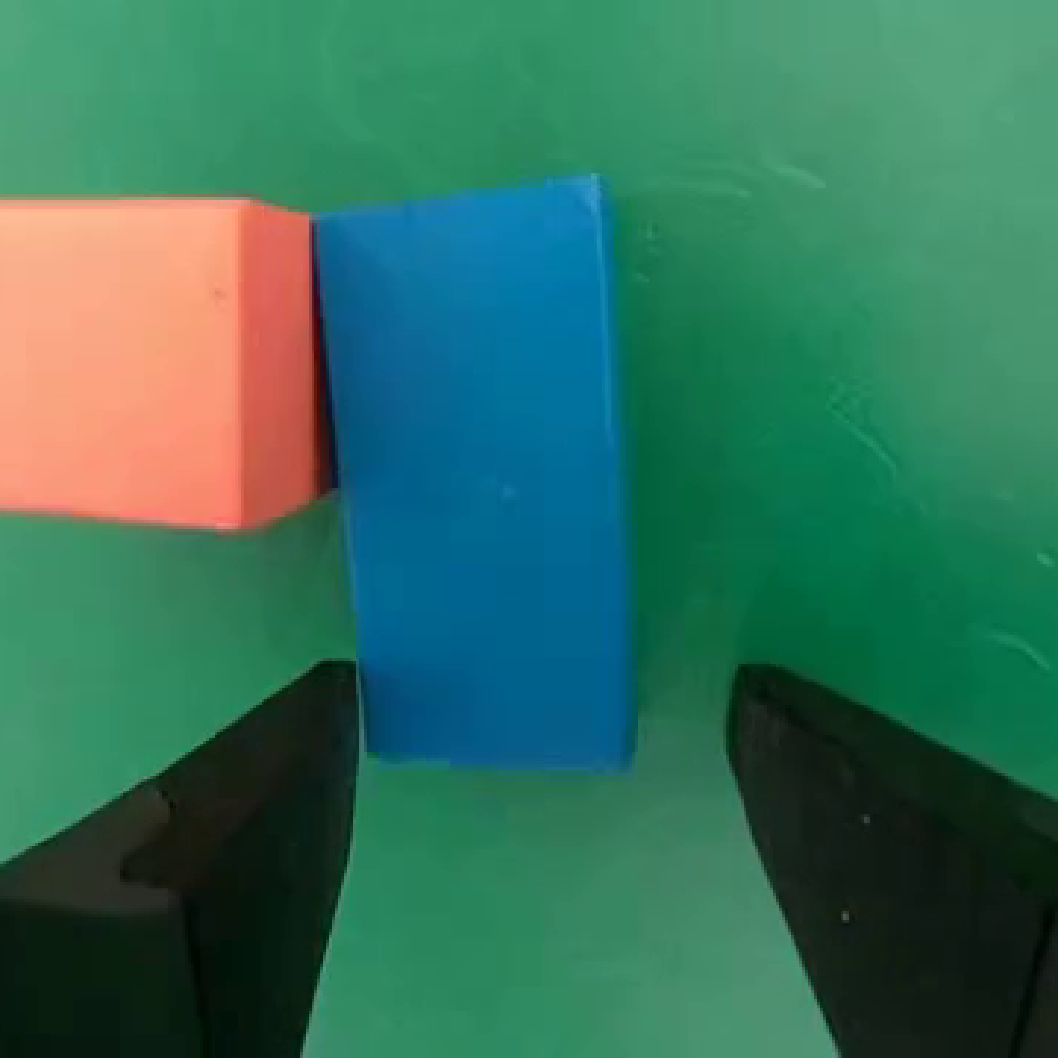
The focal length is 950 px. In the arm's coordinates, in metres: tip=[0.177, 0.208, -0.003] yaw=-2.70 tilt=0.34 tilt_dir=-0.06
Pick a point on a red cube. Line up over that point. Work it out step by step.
Red cube: at (130, 362)
Going straight down, the gripper lands at: (545, 696)
Gap right in the picture: about -0.032 m
Gap up in the picture: about 0.038 m
Picture right, in the arm's axes = (cos(yaw), sin(yaw)) = (cos(-2.70), sin(-2.70)) = (-0.904, -0.427)
Picture up, in the arm's axes = (-sin(yaw), cos(yaw)) = (0.427, -0.904)
Move = gap right * picture right + gap up * picture up = -0.032 * (-0.904, -0.427) + 0.038 * (0.427, -0.904) = (0.045, -0.021) m
Goal = tip + move = (0.177, 0.208) + (0.045, -0.021) = (0.222, 0.187) m
Distance to move = sqrt(0.045^2 + (-0.021)^2) = 0.050 m
Already lined up (within 0.02 m)? 0.050 >= 0.02, so no
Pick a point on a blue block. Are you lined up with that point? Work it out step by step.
Blue block: at (480, 474)
Going straight down, the gripper lands at: (545, 696)
Gap right in the picture: about -0.004 m
Gap up in the picture: about 0.027 m
Picture right, in the arm's axes = (cos(yaw), sin(yaw)) = (cos(-2.70), sin(-2.70)) = (-0.904, -0.427)
Picture up, in the arm's axes = (-sin(yaw), cos(yaw)) = (0.427, -0.904)
Move = gap right * picture right + gap up * picture up = -0.004 * (-0.904, -0.427) + 0.027 * (0.427, -0.904) = (0.015, -0.023) m
Goal = tip + move = (0.177, 0.208) + (0.015, -0.023) = (0.192, 0.185) m
Distance to move = sqrt(0.015^2 + (-0.023)^2) = 0.027 m
Lined up (within 0.02 m)? 0.027 >= 0.02, so no
